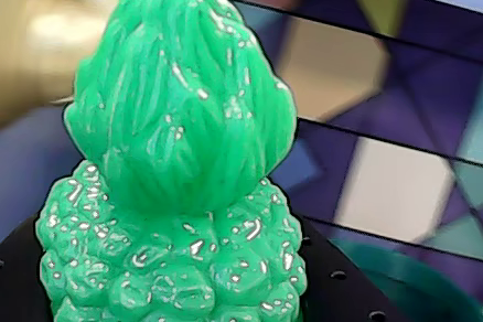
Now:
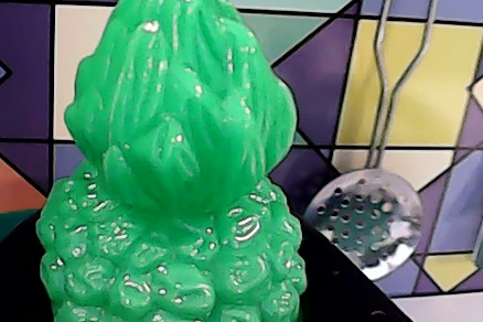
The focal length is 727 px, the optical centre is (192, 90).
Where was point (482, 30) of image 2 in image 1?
out of view
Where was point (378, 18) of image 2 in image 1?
out of view
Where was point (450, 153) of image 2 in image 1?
out of view
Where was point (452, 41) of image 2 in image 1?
out of view
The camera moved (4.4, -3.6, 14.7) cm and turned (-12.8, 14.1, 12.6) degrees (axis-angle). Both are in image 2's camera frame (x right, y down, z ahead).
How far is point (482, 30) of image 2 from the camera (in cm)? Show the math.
In image 1: out of view, so can't triangulate
Depth by eye: about 28.1 cm
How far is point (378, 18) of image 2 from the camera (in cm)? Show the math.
In image 1: out of view, so can't triangulate
Depth by eye: about 27.4 cm
